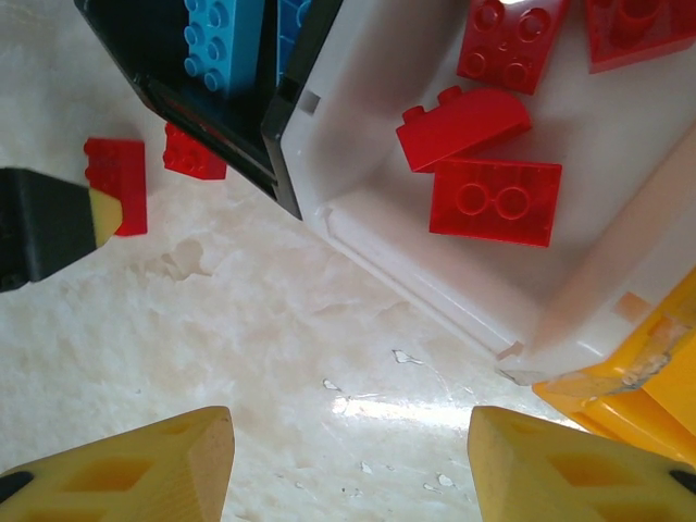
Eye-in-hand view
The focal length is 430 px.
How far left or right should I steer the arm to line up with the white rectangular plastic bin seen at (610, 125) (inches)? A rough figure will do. Right 4 inches.
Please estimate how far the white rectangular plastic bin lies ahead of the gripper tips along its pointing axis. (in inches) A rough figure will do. 4 inches.
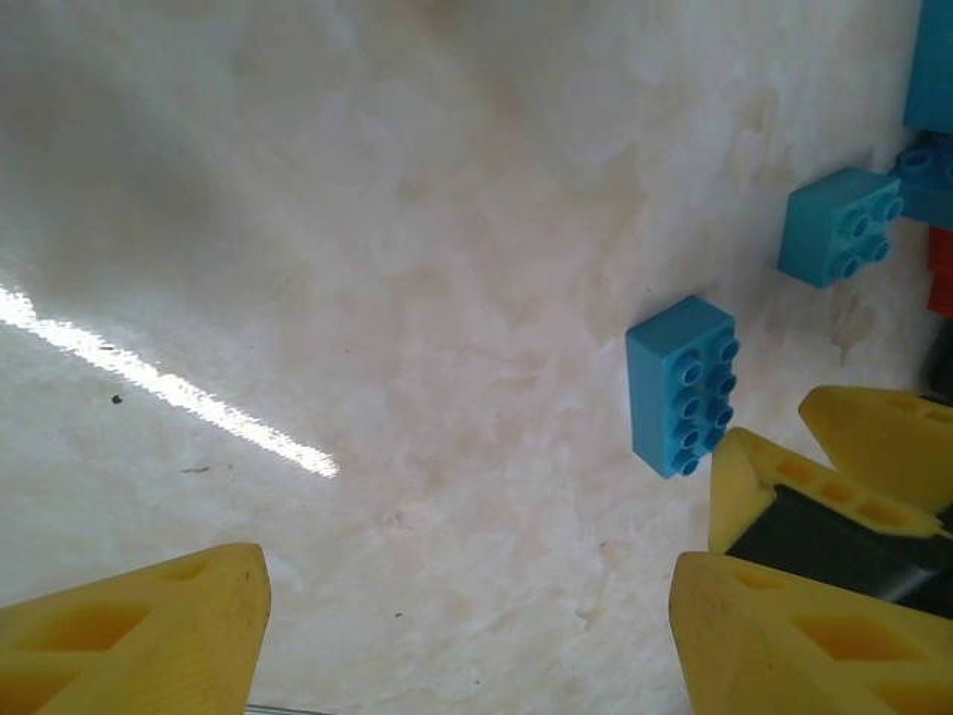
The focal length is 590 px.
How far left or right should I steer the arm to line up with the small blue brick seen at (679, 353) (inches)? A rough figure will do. Right 3 inches.
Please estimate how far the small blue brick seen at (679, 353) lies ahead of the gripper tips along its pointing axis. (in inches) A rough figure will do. 4 inches.
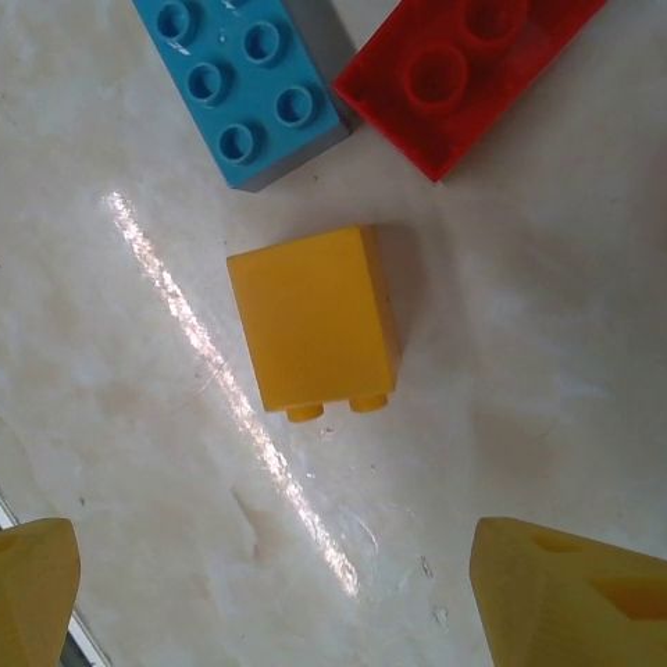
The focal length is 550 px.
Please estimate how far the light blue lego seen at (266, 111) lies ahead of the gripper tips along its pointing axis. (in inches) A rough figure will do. 3 inches.
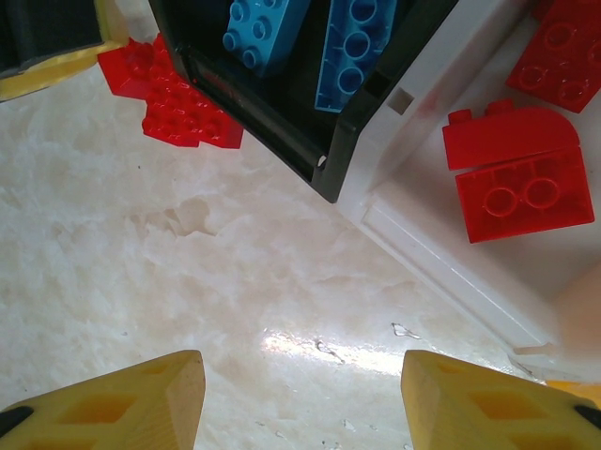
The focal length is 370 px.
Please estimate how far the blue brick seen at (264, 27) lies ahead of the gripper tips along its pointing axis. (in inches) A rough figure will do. 5 inches.
